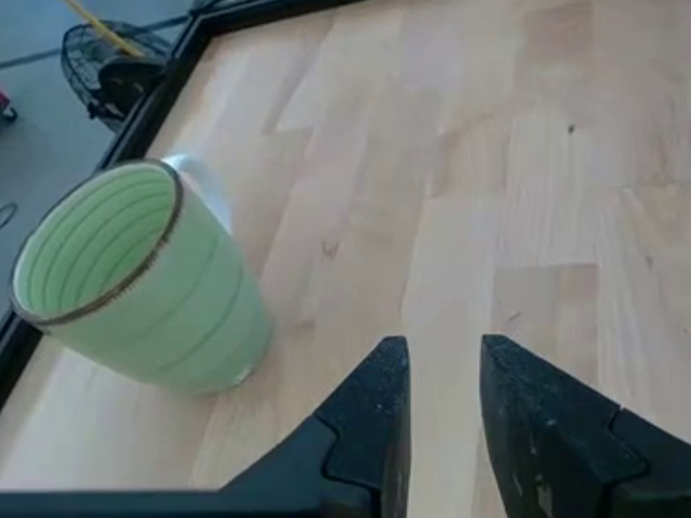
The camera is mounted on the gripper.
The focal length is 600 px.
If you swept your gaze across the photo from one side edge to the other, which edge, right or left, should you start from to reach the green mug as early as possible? left
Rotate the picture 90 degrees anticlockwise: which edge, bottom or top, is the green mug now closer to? bottom
